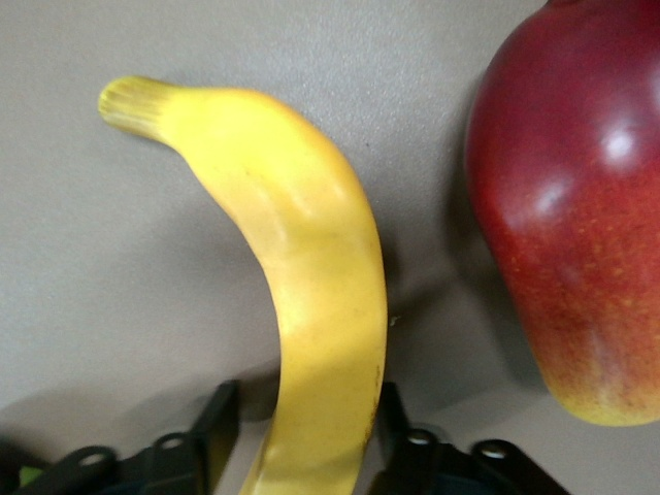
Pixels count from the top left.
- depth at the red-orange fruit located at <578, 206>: 9.2 cm
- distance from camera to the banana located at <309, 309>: 11.1 cm
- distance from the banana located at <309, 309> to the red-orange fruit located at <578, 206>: 7.1 cm
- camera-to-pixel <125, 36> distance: 13.0 cm
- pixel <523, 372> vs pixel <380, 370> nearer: pixel <380, 370>
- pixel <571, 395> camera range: 11.6 cm
